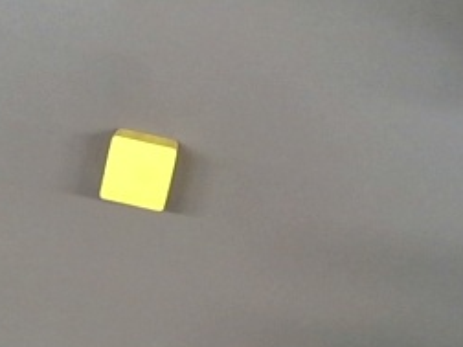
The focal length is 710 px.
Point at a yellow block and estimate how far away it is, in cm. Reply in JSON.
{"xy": [142, 160], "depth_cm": 52.5}
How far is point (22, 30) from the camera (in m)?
0.556
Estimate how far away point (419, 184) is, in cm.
56.9
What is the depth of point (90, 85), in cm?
56.3
